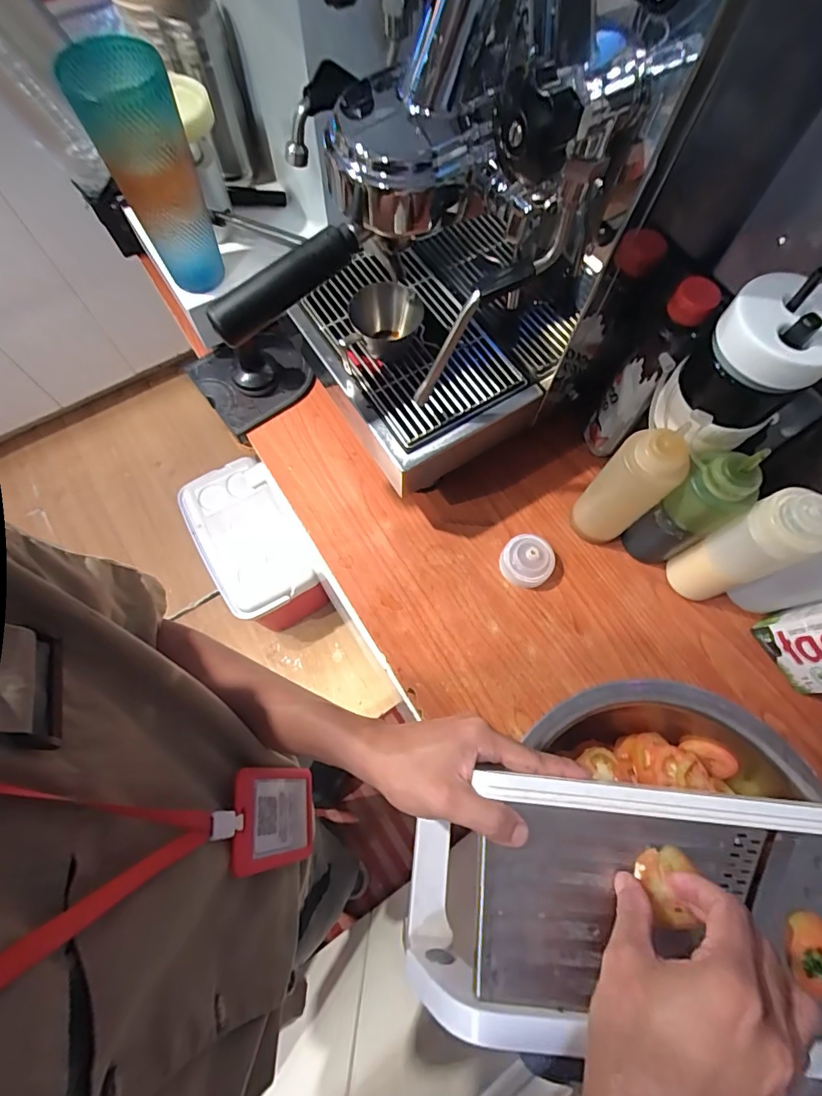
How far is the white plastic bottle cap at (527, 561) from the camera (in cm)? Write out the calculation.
Opposite edges: (498, 561), (556, 561)
True size ≈ 6.2 cm
Apparent size = 556 - 498 = 58 px
Focal length ≈ 480 px
Distance = focal length * true size / apparent size = 480 * 6.2 / 58 = 51.3 cm
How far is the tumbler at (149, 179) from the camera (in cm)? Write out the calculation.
Opposite edges: (76, 42), (219, 286)
True size ≈ 26.9 cm
Apparent size = sqrt((219 - 76)^2 + (286 - 42)^2) = 283 px
Distance = focal length * true size / apparent size = 480 * 26.9 / 283 = 45.6 cm
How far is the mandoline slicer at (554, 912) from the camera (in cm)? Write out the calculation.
Opposite edges: (407, 912), (821, 912)
True size ≈ 28.4 cm
Apparent size = 821 - 407 = 414 px
Distance = focal length * true size / apparent size = 480 * 28.4 / 414 = 32.9 cm
